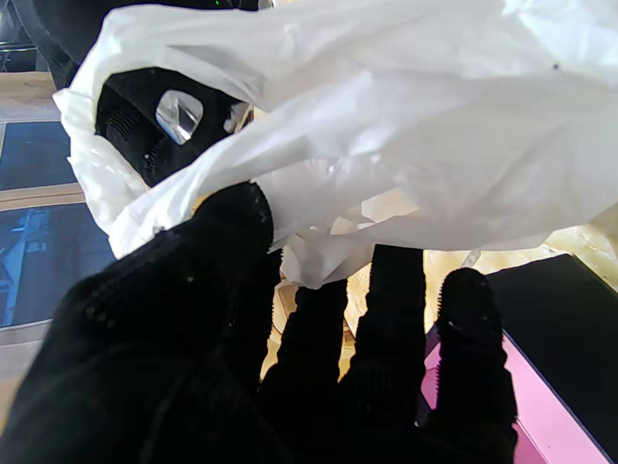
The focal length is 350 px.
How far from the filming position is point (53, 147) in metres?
0.70

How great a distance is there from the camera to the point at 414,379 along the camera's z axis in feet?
0.38

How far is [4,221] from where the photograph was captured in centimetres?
53.9

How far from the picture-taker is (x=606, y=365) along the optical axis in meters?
0.17

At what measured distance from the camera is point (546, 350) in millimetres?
169

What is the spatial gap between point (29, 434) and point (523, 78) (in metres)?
0.14

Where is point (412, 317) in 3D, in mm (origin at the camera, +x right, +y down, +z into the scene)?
(35, 29, 124)

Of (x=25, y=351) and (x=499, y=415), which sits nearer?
(x=499, y=415)

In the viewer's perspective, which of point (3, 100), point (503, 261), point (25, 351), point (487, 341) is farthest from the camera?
point (3, 100)

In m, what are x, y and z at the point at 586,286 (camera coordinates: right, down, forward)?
(0.147, 0.029, 0.203)

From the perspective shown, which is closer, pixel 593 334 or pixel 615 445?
pixel 615 445

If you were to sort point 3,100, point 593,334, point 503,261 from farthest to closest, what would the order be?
point 3,100
point 503,261
point 593,334

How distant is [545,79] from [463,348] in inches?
3.41

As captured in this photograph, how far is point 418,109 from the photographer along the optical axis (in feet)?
0.34

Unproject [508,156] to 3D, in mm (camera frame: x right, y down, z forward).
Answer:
(56, -21, 107)

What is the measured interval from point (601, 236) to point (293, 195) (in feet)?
0.62

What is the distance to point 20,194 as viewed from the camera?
590 mm

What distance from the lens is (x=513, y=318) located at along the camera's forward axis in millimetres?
181

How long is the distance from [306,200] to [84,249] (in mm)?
555

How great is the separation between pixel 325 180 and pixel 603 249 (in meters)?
0.18

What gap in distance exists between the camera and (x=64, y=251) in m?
0.52

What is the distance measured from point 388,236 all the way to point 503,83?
0.06 metres

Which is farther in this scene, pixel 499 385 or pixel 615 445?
pixel 615 445
